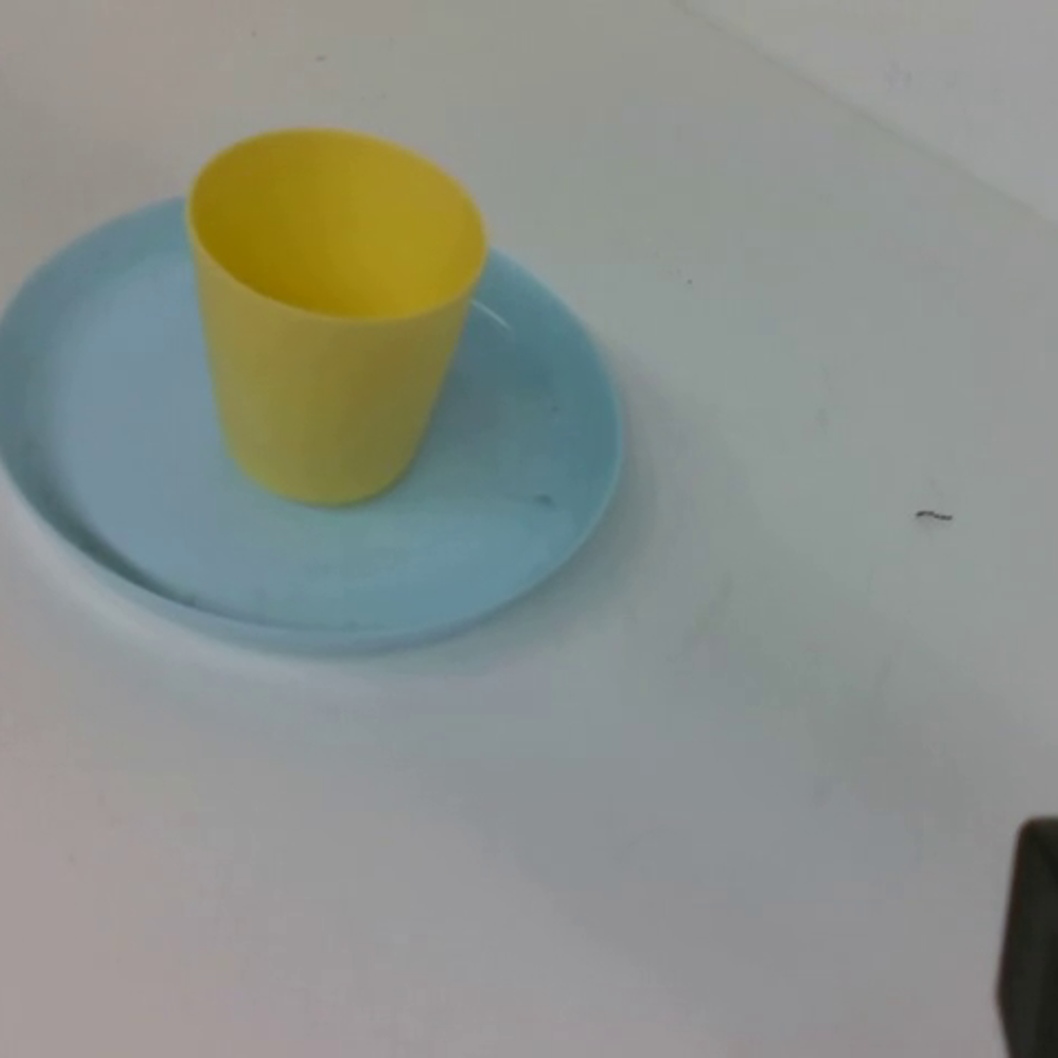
- Does a 0.11 m opening suffice to grasp the cup across its width? (yes/no)
- Yes
- Measure the cup for me, longest side. Answer in meters.
- Approx. 0.107 m
- Estimate depth: the plate. Answer in meters.
- Approx. 0.407 m
